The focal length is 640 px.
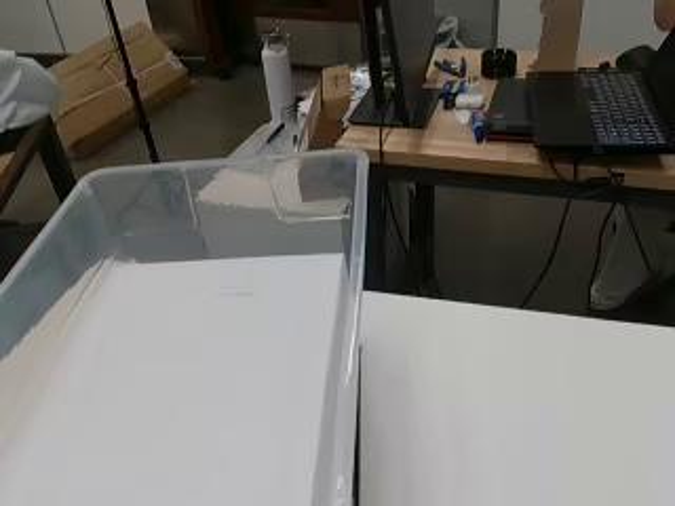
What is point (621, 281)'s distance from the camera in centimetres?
172.4
